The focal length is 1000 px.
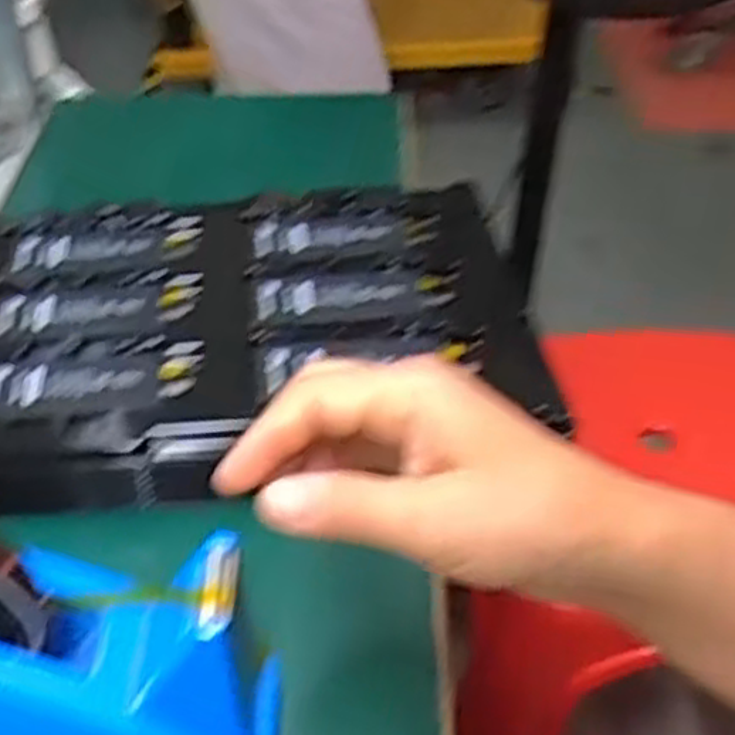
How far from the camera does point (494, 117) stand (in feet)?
7.404

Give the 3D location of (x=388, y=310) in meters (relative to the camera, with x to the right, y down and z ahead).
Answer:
(0.010, -0.032, 0.561)

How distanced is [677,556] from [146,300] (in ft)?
1.090

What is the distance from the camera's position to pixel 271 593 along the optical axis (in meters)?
0.411

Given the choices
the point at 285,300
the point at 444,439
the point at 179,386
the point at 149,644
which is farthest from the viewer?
the point at 285,300

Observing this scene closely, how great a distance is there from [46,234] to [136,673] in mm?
344

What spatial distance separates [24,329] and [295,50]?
83.7cm

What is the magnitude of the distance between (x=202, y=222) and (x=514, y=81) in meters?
1.725

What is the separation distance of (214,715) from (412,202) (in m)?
0.368

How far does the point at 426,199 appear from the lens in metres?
0.640

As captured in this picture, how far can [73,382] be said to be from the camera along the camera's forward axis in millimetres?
507

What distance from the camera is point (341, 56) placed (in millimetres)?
1307

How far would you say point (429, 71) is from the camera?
6.957 ft

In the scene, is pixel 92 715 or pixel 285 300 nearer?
pixel 92 715

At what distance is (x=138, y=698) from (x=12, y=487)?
157 mm

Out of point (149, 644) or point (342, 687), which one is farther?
point (342, 687)

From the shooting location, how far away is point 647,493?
0.346 metres

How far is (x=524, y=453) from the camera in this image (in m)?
0.325

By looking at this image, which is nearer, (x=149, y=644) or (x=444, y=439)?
(x=444, y=439)

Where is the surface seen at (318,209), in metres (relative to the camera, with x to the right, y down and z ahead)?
(-0.032, -0.101, 0.636)

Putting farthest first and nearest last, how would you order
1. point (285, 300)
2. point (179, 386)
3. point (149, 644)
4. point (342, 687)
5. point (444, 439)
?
point (285, 300)
point (179, 386)
point (342, 687)
point (149, 644)
point (444, 439)

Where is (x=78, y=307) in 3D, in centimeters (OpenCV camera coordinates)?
(-16.5, -3.4, 55.3)

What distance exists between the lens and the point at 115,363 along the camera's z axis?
0.518 meters
